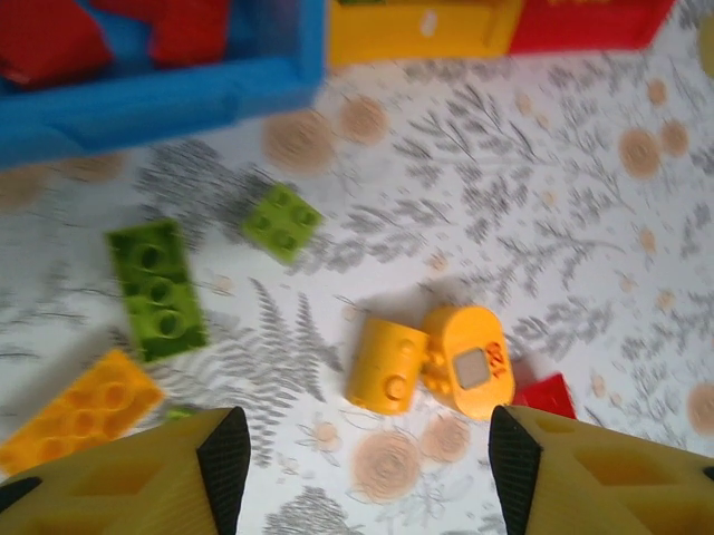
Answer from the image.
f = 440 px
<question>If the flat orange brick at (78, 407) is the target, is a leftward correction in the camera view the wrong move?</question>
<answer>no</answer>
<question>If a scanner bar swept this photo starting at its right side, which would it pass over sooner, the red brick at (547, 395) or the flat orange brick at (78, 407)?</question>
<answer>the red brick</answer>
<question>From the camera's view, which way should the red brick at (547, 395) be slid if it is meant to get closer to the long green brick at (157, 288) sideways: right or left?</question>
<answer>left</answer>
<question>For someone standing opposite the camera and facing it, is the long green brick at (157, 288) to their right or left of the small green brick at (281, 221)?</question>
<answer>right</answer>
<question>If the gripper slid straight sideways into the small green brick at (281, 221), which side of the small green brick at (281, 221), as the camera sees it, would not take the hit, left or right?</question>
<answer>left</answer>
